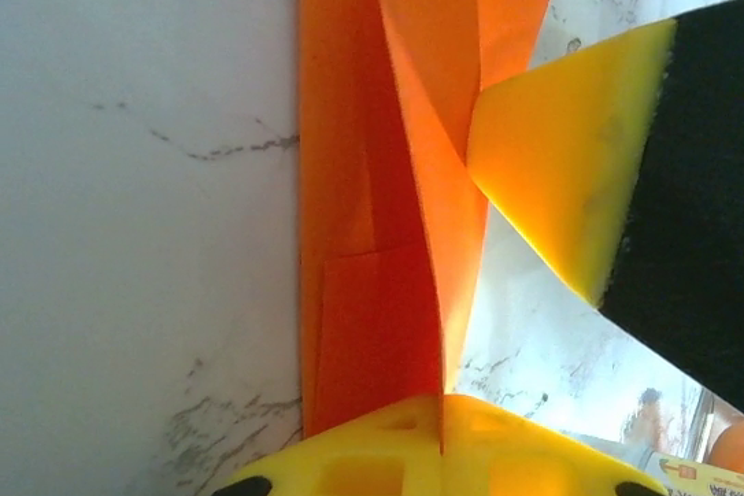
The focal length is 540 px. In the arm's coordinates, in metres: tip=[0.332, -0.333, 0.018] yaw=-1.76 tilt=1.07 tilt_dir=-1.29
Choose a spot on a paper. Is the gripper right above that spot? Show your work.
Paper: pixel (398, 177)
Where the gripper would land: (399, 412)
Offset right in the image ≈ -0.007 m
Offset up in the image ≈ 0.042 m
Image right, in the arm's axes = (cos(yaw), sin(yaw)) = (cos(-1.76), sin(-1.76)) = (-0.188, -0.982)
Image up, in the arm's axes = (-sin(yaw), cos(yaw)) = (0.982, -0.188)
Move = offset right × image right + offset up × image up = -0.007 × (-0.188, -0.982) + 0.042 × (0.982, -0.188) = (0.043, -0.001) m
Target = tip + move = (0.332, -0.333) + (0.043, -0.001) = (0.375, -0.334) m
Length of the move = √(0.043² + (-0.001)²) = 0.043 m
Lined up (within 0.02 m)? 0.043 ≥ 0.02, so no
